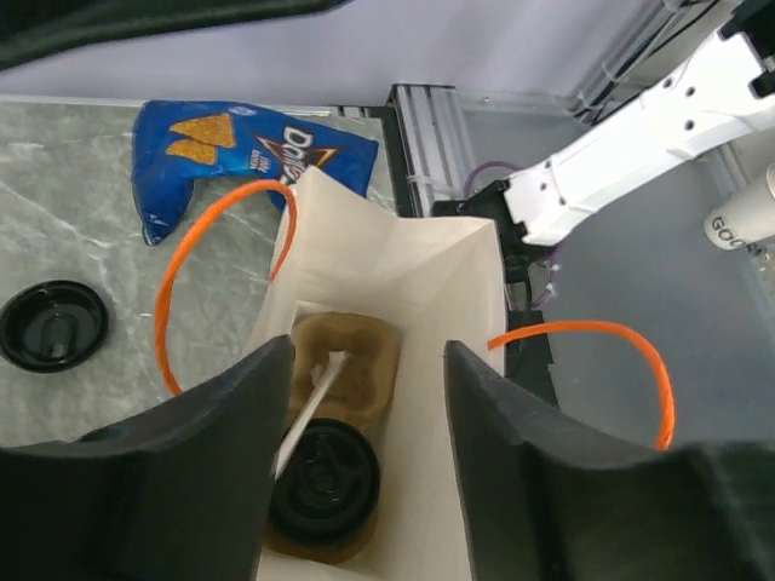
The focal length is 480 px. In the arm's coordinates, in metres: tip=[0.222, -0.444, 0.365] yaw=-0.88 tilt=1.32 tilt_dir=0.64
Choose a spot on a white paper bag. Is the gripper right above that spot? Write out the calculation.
White paper bag: at (426, 275)
Spot straight below the gripper: (322, 440)
Offset right in the picture ≈ 0.056 m
Offset up in the picture ≈ 0.095 m
Picture right, in the arm's axes = (cos(yaw), sin(yaw)) = (cos(-0.88), sin(-0.88)) = (0.637, -0.771)
Picture up, in the arm's axes = (-sin(yaw), cos(yaw)) = (0.771, 0.637)
Move = offset right × picture right + offset up × picture up = 0.056 × (0.637, -0.771) + 0.095 × (0.771, 0.637) = (0.109, 0.017) m
Goal = tip + move = (0.222, -0.444) + (0.109, 0.017) = (0.331, -0.427) m
Length of the move = √(0.109² + 0.017²) = 0.110 m
Lined up (within 0.02 m)? 0.110 ≥ 0.02, so no
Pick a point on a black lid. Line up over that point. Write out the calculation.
Black lid: at (55, 321)
Spot straight below the gripper: (322, 440)
Offset right in the picture ≈ -0.253 m
Offset up in the picture ≈ 0.109 m
Picture right, in the arm's axes = (cos(yaw), sin(yaw)) = (cos(-0.88), sin(-0.88)) = (0.637, -0.771)
Picture up, in the arm's axes = (-sin(yaw), cos(yaw)) = (0.771, 0.637)
Move = offset right × picture right + offset up × picture up = -0.253 × (0.637, -0.771) + 0.109 × (0.771, 0.637) = (-0.077, 0.264) m
Goal = tip + move = (0.222, -0.444) + (-0.077, 0.264) = (0.145, -0.180) m
Length of the move = √((-0.077)² + 0.264²) = 0.275 m
Lined up to begin with (within 0.02 m)? 0.275 ≥ 0.02, so no
